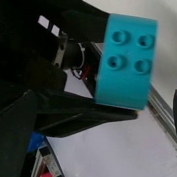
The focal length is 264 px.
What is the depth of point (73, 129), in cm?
21.9
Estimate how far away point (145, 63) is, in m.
0.162
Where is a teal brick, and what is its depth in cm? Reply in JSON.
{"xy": [126, 63], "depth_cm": 16.4}
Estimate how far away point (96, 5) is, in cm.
51.4
